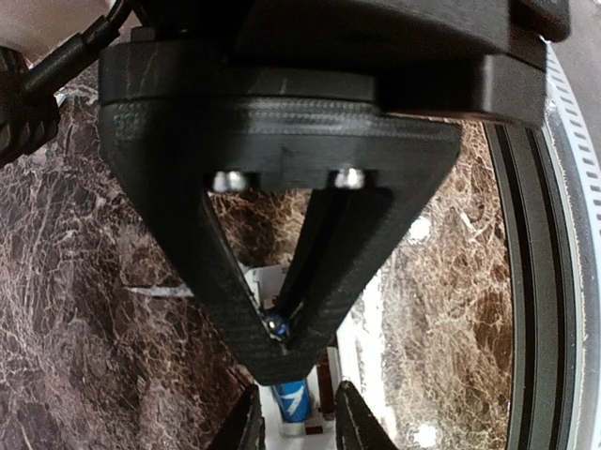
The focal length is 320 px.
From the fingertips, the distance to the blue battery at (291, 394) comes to 0.004 m.
